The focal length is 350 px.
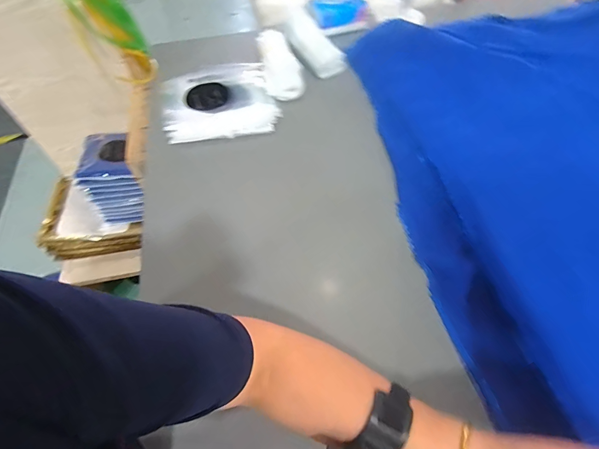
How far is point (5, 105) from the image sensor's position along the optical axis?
827mm

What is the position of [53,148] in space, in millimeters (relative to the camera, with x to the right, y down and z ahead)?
(-647, -200, 934)

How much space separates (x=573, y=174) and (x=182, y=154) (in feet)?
2.243

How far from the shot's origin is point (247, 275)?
0.538 meters

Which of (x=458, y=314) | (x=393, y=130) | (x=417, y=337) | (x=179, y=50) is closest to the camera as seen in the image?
(x=458, y=314)

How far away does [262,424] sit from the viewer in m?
0.404

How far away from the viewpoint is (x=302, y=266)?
1.825 feet

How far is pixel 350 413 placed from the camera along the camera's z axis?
29.3 centimetres

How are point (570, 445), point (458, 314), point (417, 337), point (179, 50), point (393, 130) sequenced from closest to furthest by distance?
1. point (570, 445)
2. point (458, 314)
3. point (417, 337)
4. point (393, 130)
5. point (179, 50)

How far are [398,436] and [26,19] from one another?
3.108 feet

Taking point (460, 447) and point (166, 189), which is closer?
point (460, 447)

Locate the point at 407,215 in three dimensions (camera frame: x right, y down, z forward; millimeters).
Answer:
(179, -15, 568)

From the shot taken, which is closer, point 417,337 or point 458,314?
point 458,314

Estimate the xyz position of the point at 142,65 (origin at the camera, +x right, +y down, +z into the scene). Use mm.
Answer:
(-358, -365, 803)

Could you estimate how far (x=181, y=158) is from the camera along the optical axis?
693 mm

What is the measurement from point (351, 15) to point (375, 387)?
891 millimetres

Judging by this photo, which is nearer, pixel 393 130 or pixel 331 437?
pixel 331 437

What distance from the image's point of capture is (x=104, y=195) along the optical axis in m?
0.865

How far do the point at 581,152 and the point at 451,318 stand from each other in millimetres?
370

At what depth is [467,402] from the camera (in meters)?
0.395

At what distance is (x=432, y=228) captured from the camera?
525mm

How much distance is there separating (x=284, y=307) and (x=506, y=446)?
0.333 metres

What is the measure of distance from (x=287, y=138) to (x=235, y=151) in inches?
4.60
